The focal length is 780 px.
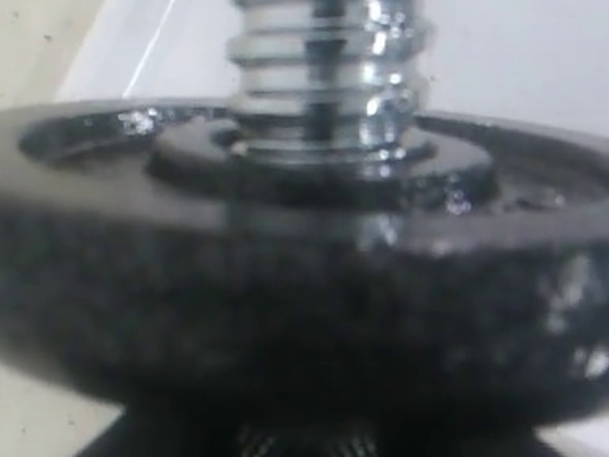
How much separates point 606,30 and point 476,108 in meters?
0.05

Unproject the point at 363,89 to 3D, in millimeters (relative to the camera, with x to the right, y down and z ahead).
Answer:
(7, -17, 95)

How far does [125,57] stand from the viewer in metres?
0.24

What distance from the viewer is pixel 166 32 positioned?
246 millimetres

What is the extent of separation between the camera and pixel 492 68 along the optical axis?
0.815ft

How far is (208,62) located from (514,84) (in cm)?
9.7

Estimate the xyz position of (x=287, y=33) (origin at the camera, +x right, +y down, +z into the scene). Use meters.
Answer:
(-0.002, -0.024, 0.094)

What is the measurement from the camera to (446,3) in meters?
0.25

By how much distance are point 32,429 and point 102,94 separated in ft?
0.33

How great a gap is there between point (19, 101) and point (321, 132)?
16.9 centimetres

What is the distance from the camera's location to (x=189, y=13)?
0.25m

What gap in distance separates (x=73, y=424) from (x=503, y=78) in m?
0.17

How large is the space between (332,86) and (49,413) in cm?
15.5

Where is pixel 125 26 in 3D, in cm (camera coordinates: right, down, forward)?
(-5.6, -6.4, 24.6)

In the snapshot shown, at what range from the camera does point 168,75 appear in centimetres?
24.2

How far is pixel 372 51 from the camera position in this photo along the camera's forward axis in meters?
0.09

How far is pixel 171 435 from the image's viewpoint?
0.290 ft

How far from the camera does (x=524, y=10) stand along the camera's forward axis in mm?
255
